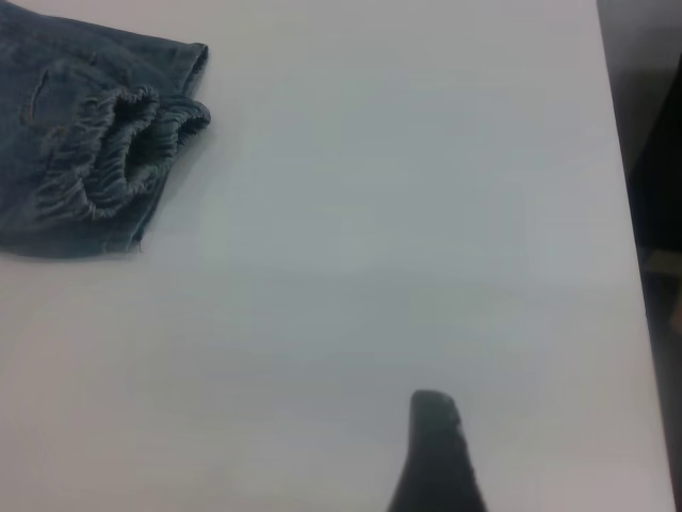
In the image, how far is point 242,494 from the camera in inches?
15.40

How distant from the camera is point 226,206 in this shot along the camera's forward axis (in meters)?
0.507

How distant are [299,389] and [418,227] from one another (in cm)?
15.7

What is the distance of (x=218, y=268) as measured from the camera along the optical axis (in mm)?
476

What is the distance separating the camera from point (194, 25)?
62.7 cm

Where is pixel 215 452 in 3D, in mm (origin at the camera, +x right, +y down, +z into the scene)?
(-74, 118, 404)

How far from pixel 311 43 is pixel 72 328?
0.338m

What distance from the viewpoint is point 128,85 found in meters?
0.535

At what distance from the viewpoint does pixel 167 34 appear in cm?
61.8

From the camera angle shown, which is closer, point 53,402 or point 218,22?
point 53,402

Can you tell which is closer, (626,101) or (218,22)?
(218,22)

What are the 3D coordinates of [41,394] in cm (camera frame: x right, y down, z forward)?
(-19.1, 8.6, 42.4)

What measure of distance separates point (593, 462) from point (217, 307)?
0.867 feet

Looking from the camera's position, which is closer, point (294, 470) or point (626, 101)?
point (294, 470)

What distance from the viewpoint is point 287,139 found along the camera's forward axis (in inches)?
21.49

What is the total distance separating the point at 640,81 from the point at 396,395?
2.435 feet

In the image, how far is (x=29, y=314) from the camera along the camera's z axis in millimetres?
455
